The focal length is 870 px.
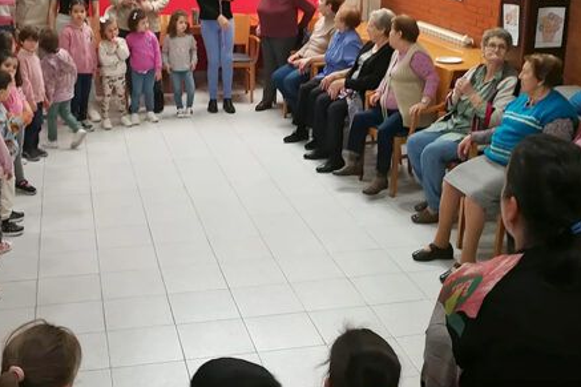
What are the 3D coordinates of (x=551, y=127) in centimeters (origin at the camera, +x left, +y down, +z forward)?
(-142, -36, 482)

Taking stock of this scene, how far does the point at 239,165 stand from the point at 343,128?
0.87 meters

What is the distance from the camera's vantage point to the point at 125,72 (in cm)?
816

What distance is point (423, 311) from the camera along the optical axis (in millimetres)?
4512

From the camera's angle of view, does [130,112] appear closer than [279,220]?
No

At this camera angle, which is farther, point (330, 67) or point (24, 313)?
point (330, 67)

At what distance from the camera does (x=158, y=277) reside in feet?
16.0

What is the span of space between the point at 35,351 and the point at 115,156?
17.1ft

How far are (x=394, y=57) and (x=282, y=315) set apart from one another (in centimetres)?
268

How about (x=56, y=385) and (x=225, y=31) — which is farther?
(x=225, y=31)

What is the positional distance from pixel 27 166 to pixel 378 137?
9.06 feet

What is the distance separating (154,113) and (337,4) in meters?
2.09

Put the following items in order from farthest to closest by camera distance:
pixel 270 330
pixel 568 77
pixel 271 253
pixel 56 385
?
pixel 568 77, pixel 271 253, pixel 270 330, pixel 56 385

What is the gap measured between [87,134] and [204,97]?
1.87m

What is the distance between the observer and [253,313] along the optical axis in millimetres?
4459

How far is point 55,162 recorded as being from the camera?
22.8 ft

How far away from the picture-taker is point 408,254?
527 centimetres

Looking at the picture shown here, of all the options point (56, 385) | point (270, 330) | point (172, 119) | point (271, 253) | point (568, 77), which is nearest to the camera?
point (56, 385)

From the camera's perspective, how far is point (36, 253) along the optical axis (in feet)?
17.0

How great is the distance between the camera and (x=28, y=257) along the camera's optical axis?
5.11 meters

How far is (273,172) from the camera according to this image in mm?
6813

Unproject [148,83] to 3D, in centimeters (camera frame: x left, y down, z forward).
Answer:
(136, -106, 832)

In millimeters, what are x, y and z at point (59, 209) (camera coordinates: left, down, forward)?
(1579, 109, 5932)
